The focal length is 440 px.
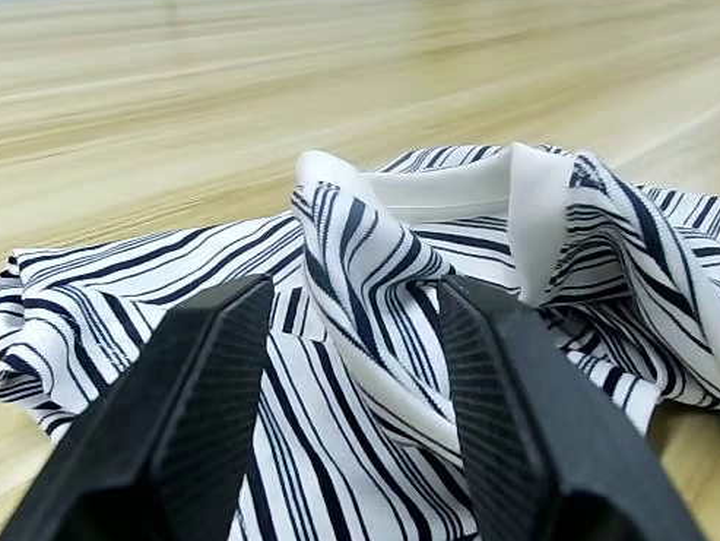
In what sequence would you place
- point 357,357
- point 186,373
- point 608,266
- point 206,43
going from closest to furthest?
1. point 186,373
2. point 357,357
3. point 608,266
4. point 206,43

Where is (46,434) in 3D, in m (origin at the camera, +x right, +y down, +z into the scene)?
(-0.097, 0.051, 0.139)

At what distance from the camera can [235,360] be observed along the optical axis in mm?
77

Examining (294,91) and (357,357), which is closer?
(357,357)

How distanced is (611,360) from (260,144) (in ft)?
0.811

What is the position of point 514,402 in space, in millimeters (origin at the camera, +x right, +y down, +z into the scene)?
(20, 17, 57)

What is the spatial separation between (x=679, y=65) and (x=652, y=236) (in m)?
0.509

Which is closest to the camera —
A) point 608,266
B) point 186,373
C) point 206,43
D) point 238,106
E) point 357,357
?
point 186,373

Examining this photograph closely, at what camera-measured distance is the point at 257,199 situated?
249mm

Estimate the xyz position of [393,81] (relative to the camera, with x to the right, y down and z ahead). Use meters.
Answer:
(0.032, -0.182, 0.423)

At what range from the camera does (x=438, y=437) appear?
116mm

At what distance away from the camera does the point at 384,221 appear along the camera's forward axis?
0.429 feet

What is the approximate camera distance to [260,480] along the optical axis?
0.410ft

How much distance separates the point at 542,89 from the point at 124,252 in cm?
38.9

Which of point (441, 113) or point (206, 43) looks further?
point (206, 43)

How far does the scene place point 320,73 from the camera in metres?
0.433

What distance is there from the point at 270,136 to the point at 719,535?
304 mm

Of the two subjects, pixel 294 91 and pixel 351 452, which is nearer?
pixel 351 452

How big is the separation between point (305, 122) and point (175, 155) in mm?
102

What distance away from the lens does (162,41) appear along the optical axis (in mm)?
491

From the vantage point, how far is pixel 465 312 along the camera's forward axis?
0.253 feet

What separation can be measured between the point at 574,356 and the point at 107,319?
0.168 metres

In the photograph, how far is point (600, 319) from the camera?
0.159m
